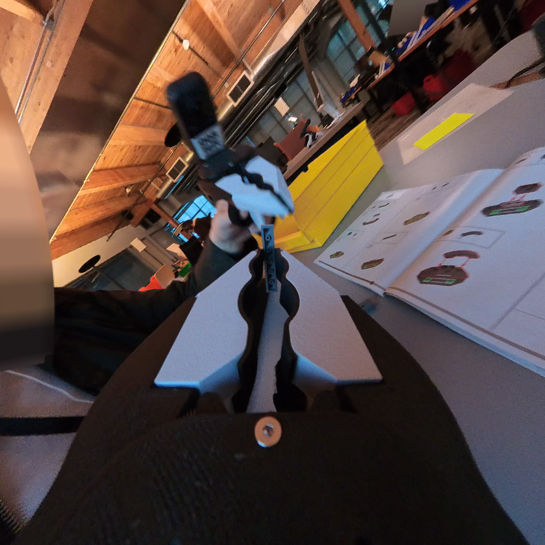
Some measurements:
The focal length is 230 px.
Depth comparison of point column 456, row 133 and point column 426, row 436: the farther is point column 456, row 133.
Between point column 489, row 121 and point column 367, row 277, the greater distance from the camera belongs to point column 489, row 121.
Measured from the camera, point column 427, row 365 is 15.8 centimeters away.
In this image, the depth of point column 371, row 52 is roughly 348.5 centimeters.
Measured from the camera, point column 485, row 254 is 17.1 centimeters away.
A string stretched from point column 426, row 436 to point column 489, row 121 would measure 46.4 centimeters.
